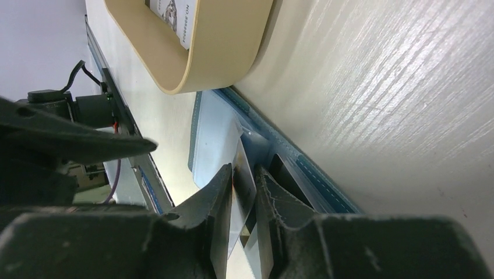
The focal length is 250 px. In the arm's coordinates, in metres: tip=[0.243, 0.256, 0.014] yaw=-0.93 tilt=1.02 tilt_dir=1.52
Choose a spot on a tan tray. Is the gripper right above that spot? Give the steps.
Tan tray: pixel (210, 67)
Spot straight below the gripper: (257, 163)
Gap right in the image ≈ 0.002 m
Gap up in the image ≈ 0.058 m
Image right, in the arm's axes = (cos(yaw), sin(yaw)) = (cos(-0.93), sin(-0.93)) = (0.598, -0.802)
Image up, in the arm's axes = (-sin(yaw), cos(yaw)) = (0.802, 0.598)
Move = gap right × image right + gap up × image up = 0.002 × (0.598, -0.802) + 0.058 × (0.802, 0.598) = (0.048, 0.033) m
Goal = tip + move = (0.243, 0.256) + (0.048, 0.033) = (0.291, 0.289) m
Length of the move = √(0.048² + 0.033²) = 0.058 m
Lined up (within 0.02 m)? 0.058 ≥ 0.02, so no
